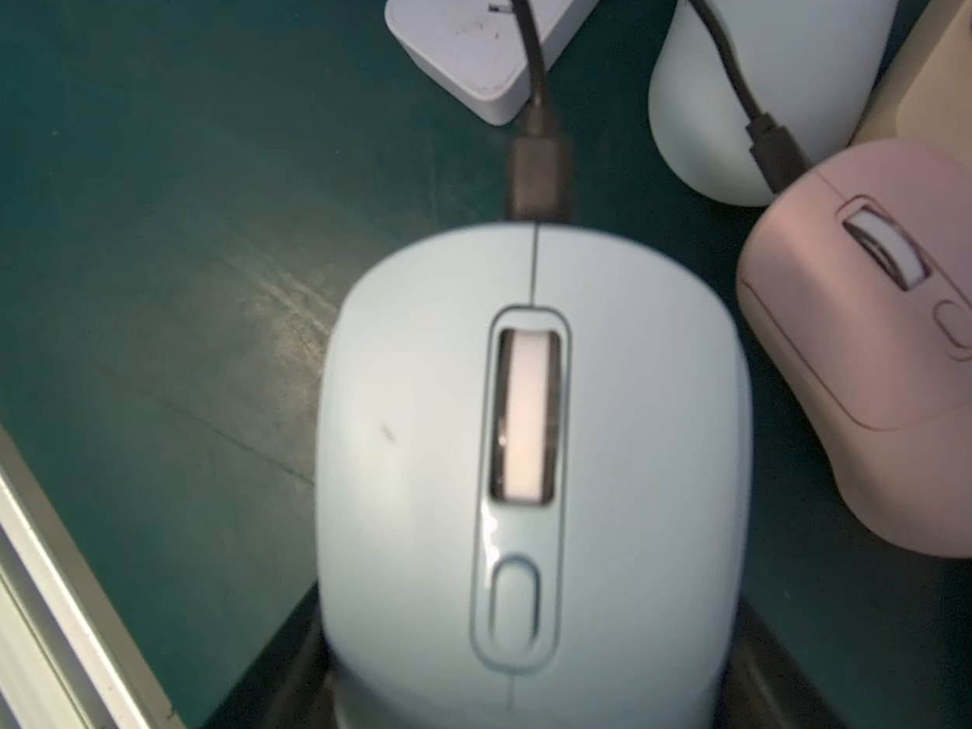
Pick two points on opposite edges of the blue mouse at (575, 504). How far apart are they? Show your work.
Actual size ≈ 5.8 cm
Edge pixels: (317, 504), (747, 504)
Size in pixels = 747 - 317 = 430 px
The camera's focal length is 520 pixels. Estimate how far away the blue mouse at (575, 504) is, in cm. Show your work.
Distance from the camera = focal length * actual size / size in pixels = 520 * 5.8 / 430 = 7.0 cm
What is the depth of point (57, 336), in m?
0.184
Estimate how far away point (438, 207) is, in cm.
17.4
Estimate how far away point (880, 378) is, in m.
0.122
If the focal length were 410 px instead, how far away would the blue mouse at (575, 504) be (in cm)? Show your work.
Distance from the camera = focal length * actual size / size in pixels = 410 * 5.8 / 430 = 5.5 cm
